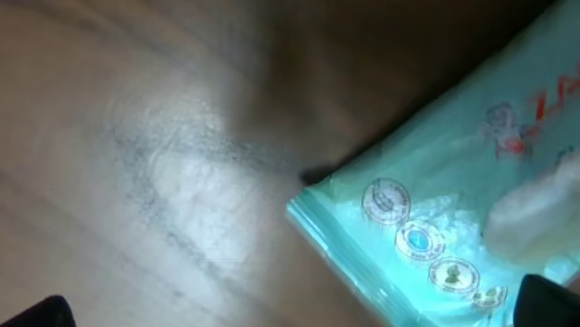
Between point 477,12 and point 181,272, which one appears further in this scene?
point 181,272

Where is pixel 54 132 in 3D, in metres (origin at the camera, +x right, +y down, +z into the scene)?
(-0.086, -0.011, 0.156)

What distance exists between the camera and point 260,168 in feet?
0.504

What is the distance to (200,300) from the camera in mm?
174

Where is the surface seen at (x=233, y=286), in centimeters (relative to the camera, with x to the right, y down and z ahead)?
(-2.2, 4.8, 17.0)

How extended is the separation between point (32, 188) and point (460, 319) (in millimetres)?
162

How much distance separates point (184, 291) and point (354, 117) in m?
0.096

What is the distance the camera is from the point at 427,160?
13.3cm

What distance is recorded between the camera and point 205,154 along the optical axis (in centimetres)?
15.4

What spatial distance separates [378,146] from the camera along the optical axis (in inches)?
5.70

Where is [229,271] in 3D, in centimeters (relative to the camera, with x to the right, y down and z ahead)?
(-2.3, 4.2, 16.8)

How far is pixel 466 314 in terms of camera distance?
143 millimetres

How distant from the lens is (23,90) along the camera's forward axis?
0.499 feet

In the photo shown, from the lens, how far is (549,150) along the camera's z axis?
0.125 m

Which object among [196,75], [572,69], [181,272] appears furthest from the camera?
[181,272]

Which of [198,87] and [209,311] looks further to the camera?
[209,311]

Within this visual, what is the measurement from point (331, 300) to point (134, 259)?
0.079 m

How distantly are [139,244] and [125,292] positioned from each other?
0.080 feet

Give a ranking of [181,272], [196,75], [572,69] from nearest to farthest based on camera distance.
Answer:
[572,69] < [196,75] < [181,272]

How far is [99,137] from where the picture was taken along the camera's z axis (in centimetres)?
15.5

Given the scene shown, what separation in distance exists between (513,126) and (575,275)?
0.228 feet

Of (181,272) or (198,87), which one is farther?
(181,272)

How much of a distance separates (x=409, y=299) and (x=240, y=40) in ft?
0.336
